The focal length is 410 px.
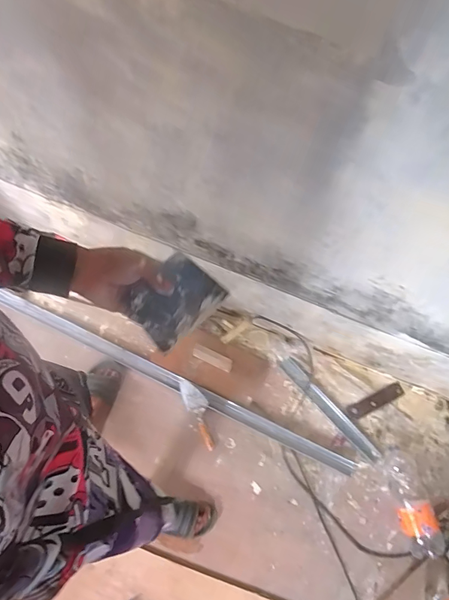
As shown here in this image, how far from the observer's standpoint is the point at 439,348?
1.124 m

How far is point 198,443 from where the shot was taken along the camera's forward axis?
1286mm

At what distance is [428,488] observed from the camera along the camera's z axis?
1267 mm

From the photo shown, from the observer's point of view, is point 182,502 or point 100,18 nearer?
point 100,18

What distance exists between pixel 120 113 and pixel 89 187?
32.2 cm

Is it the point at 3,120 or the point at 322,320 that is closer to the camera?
the point at 3,120

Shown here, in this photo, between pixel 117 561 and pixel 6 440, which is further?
pixel 117 561

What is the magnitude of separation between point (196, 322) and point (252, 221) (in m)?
0.435

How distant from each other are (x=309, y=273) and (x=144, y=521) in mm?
694

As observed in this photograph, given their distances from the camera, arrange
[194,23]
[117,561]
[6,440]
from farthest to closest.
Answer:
[117,561] → [194,23] → [6,440]

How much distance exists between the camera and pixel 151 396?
1.330 m

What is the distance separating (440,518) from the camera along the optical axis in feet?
4.043

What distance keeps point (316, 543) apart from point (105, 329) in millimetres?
1012

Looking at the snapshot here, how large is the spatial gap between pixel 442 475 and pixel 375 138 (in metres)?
1.120

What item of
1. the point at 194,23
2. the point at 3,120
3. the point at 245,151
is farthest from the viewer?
the point at 3,120

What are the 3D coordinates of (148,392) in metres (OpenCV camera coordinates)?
(-0.256, 0.320, 1.333)

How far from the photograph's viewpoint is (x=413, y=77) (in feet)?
1.919

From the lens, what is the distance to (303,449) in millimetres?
1285

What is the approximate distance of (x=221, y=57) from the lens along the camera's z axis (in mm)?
656

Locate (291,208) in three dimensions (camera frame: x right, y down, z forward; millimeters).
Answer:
(131, -164, 885)

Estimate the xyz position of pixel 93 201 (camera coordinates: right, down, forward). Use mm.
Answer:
(-355, -244, 1188)

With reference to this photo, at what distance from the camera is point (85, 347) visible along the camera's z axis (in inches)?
55.83

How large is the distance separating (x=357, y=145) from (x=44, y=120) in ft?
2.153
